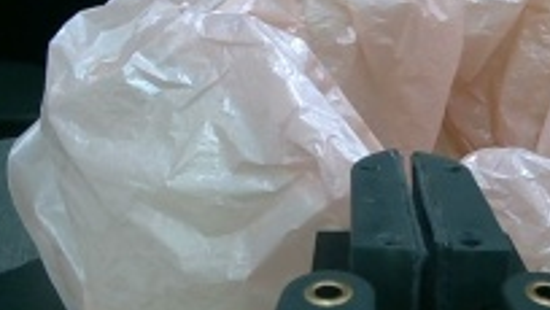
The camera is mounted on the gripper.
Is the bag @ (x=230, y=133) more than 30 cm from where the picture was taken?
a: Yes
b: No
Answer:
b
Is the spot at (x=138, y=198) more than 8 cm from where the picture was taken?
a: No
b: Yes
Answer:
b
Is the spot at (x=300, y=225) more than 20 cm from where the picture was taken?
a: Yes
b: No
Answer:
b
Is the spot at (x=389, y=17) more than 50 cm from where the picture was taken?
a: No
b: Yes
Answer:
a
